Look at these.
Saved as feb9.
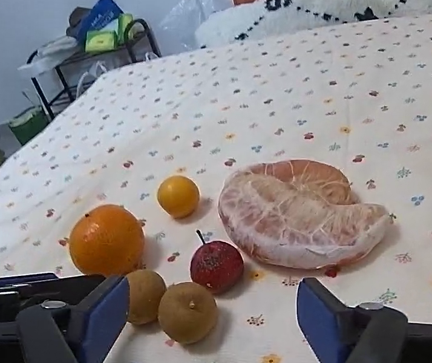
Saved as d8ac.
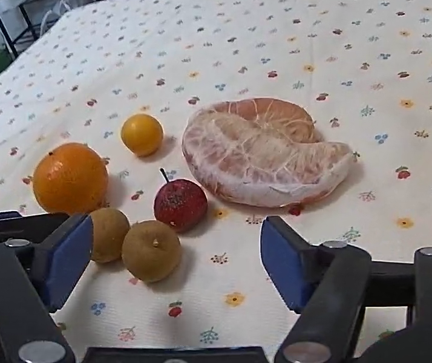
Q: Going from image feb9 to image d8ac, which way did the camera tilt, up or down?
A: down
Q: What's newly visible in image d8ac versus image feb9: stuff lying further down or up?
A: down
